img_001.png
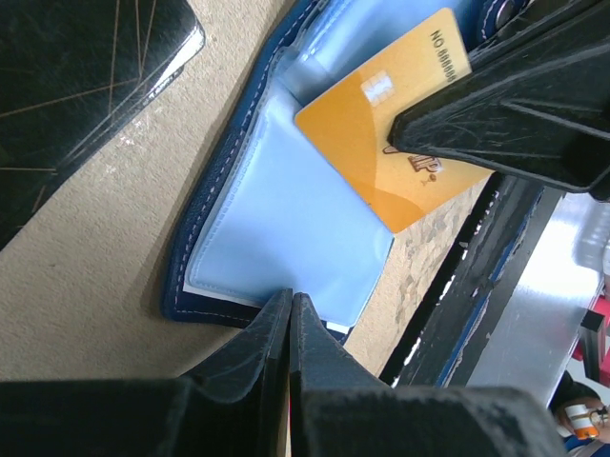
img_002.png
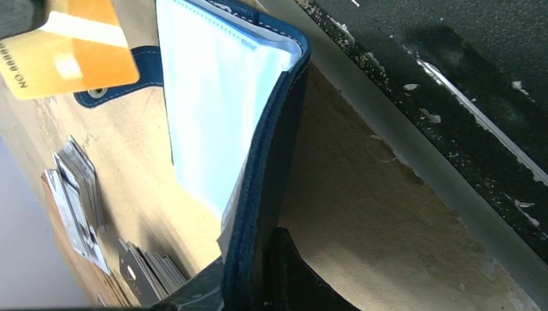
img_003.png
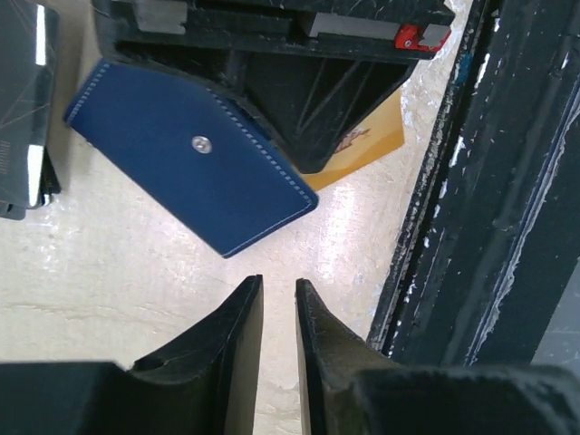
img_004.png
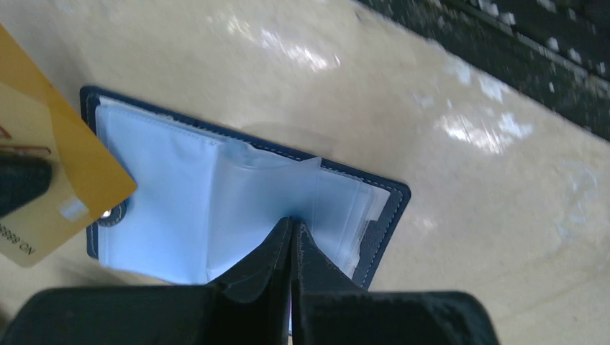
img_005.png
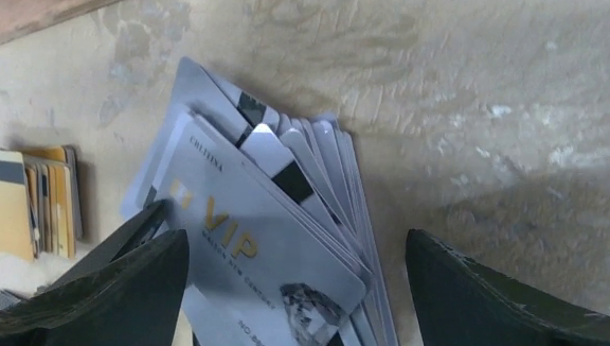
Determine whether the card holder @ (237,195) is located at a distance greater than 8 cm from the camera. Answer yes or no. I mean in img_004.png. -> yes
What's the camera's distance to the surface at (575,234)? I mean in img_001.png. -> 44.7 cm
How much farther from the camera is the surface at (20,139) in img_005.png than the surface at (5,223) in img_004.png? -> 19.1 cm
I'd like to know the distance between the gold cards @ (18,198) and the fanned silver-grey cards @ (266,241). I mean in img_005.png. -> 19.3 cm
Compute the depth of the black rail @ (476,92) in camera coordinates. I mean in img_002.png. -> 8.4 cm
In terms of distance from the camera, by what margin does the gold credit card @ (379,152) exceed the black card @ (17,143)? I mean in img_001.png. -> 8.2 cm
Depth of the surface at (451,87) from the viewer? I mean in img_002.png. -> 8.8 cm
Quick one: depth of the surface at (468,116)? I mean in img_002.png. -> 8.7 cm
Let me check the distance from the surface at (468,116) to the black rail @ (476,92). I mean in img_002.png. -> 0.6 cm
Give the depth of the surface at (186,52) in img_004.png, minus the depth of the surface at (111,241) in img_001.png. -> 2.4 cm
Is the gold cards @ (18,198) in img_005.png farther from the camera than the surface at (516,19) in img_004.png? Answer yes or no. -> yes
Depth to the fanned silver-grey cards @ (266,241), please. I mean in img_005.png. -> 15.2 cm
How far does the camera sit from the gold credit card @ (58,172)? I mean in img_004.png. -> 12.9 cm
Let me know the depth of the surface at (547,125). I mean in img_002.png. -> 7.6 cm
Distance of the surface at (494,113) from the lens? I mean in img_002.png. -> 8.3 cm
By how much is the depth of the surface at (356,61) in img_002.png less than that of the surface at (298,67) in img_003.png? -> 3.1 cm
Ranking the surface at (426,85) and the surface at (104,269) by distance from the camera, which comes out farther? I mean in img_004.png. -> the surface at (104,269)
